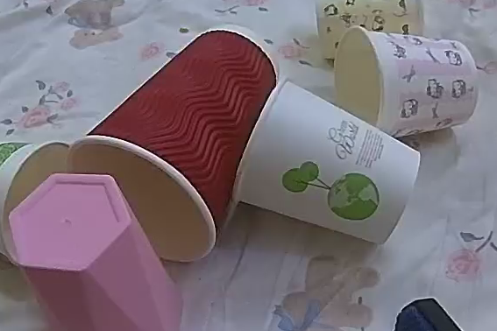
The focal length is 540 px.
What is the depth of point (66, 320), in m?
0.22
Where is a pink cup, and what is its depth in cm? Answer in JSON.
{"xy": [96, 284], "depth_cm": 19.9}
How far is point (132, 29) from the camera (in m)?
0.42
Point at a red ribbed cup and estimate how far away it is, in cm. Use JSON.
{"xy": [184, 139], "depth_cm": 25.3}
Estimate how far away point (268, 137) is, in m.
0.25
